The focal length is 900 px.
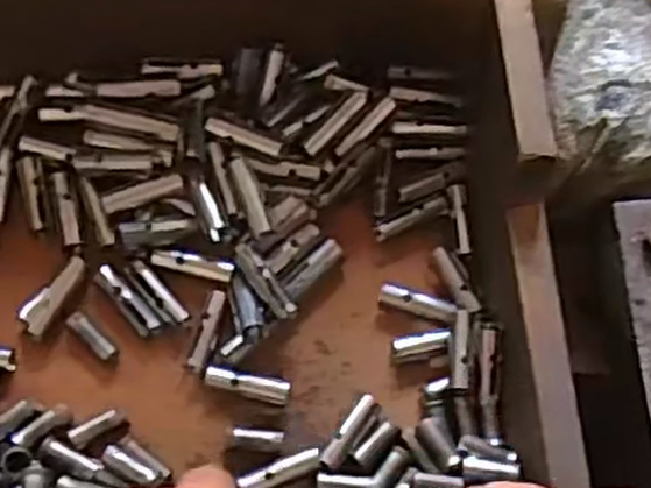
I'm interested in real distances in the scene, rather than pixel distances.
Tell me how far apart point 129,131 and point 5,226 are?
7.1 cm

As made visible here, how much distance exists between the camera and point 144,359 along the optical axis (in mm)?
409

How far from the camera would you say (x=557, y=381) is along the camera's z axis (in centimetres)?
36.4

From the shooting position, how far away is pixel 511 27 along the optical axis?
0.402m

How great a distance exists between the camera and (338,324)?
1.389 feet

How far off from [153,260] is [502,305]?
160mm

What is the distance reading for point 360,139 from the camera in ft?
1.446

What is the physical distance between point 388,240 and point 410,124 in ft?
0.193

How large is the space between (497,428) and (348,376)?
0.073m

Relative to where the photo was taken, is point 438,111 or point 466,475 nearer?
point 466,475

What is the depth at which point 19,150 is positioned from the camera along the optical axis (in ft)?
1.439

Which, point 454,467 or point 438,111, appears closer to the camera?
point 454,467

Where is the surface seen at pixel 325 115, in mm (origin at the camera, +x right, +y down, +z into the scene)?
(1, -59, 442)

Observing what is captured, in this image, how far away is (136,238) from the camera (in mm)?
423

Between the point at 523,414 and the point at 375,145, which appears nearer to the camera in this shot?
the point at 523,414

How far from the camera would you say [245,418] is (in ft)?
1.331

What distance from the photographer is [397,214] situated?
0.439m

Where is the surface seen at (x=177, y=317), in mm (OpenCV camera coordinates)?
(-65, 34, 411)

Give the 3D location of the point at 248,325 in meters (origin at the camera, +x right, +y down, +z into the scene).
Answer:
(-0.033, 0.037, 0.399)

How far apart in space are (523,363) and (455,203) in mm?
98

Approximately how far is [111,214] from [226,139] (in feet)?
0.206
